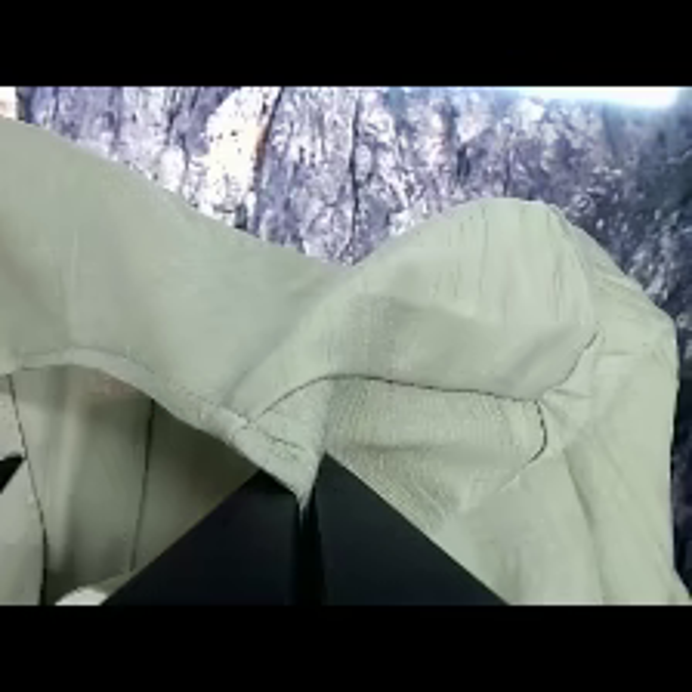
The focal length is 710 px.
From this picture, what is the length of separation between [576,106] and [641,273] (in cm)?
8.7

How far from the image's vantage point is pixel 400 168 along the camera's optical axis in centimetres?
34.8

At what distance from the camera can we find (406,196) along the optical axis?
349 mm

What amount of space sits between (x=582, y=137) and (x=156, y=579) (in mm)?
304

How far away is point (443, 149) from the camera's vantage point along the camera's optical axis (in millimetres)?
347

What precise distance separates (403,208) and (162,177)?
0.397ft

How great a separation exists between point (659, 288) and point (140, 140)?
0.265 m

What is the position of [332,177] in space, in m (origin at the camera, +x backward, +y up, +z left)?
(-0.349, 0.101, -0.015)

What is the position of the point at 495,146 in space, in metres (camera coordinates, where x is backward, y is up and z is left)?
(-0.346, 0.115, -0.095)

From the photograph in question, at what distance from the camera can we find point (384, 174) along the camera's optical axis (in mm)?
348

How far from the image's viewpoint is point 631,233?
0.345 m

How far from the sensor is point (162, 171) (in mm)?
353

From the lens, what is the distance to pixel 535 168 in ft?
1.134

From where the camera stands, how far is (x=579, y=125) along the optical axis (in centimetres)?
34.3

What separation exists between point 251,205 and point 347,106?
0.067m

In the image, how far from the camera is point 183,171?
352mm

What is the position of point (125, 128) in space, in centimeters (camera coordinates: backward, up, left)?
(-35.1, 12.6, 8.7)

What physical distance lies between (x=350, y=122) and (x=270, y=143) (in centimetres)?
4.1
